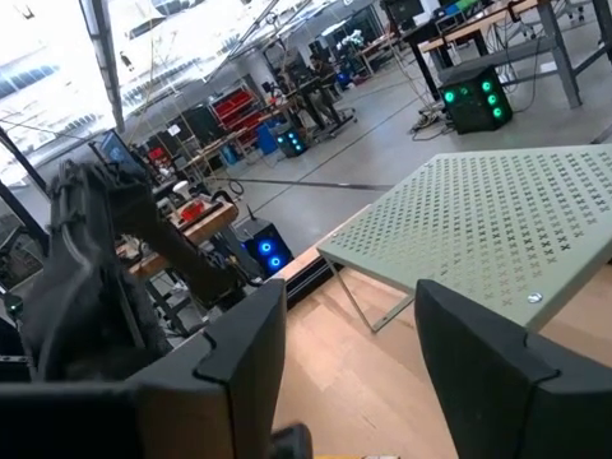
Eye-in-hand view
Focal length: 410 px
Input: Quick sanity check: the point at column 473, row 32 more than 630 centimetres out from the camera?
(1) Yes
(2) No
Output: (2) No
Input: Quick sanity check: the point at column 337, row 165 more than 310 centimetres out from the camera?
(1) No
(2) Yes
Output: (2) Yes
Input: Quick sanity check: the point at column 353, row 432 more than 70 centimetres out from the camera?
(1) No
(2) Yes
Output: (1) No
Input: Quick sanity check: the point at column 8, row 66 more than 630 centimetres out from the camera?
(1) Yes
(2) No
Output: (2) No
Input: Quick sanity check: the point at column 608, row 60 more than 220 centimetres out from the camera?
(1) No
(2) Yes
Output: (2) Yes
